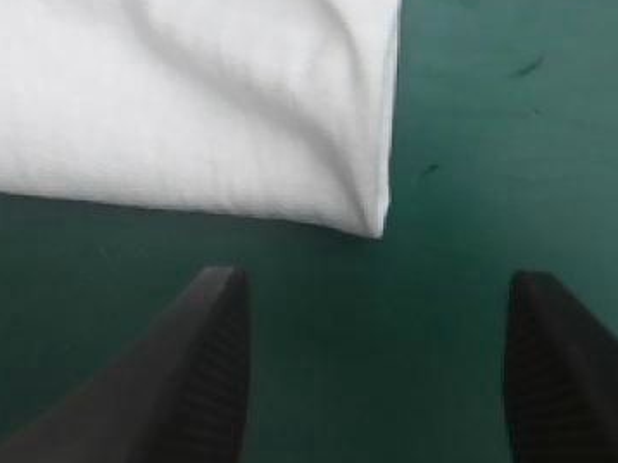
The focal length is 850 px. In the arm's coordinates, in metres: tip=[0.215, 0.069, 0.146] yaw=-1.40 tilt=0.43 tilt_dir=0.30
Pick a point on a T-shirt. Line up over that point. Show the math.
T-shirt: at (361, 196)
Spot straight below the gripper: (389, 269)
Gap right in the picture ~ -0.006 m
Gap up in the picture ~ 0.017 m
Picture right, in the arm's axes = (cos(yaw), sin(yaw)) = (cos(-1.40), sin(-1.40)) = (0.170, -0.985)
Picture up, in the arm's axes = (-sin(yaw), cos(yaw)) = (0.985, 0.170)
Move = gap right * picture right + gap up * picture up = -0.006 * (0.170, -0.985) + 0.017 * (0.985, 0.170) = (0.016, 0.009) m
Target = tip + move = (0.215, 0.069) + (0.016, 0.009) = (0.231, 0.078) m
Distance to move = sqrt(0.016**2 + 0.009**2) = 0.018 m
Lined up already (within 0.02 m)? 0.018 < 0.02, so yes
